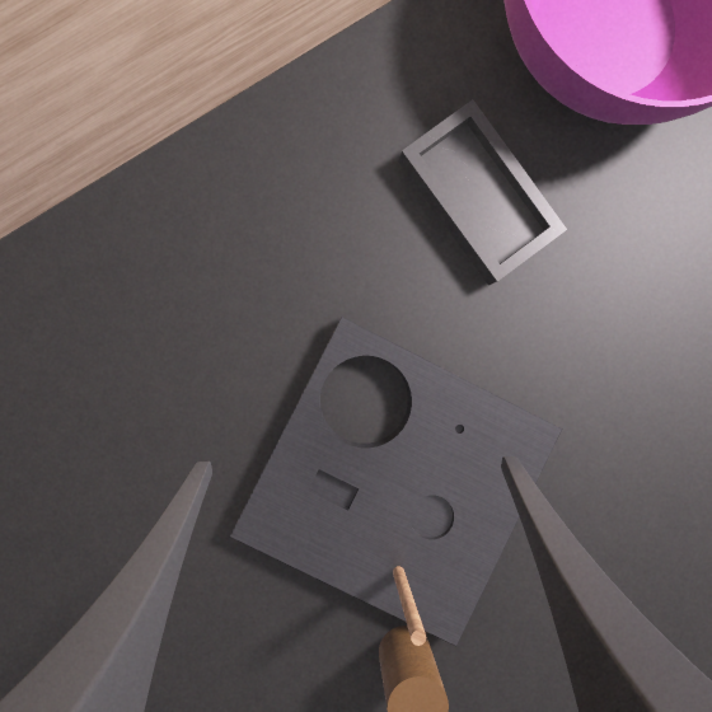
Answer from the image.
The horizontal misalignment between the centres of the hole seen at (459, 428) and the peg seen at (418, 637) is 8.4cm.
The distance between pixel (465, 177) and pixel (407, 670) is 26.0cm.
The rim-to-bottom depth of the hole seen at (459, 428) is 0.3cm.
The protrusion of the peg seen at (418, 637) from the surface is 6.0cm.
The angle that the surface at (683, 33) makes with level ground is 33 deg.
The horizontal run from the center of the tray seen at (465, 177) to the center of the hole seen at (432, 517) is 18.1cm.
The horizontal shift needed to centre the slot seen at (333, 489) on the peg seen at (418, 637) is 5.7cm.
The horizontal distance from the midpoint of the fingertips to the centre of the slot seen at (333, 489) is 4.2cm.
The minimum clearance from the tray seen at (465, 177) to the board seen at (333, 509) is 5.6cm.
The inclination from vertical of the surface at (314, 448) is 90 deg.
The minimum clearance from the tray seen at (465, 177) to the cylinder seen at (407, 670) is 20.1cm.
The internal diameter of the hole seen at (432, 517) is 2.4cm.
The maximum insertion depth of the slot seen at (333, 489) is 0.4cm.
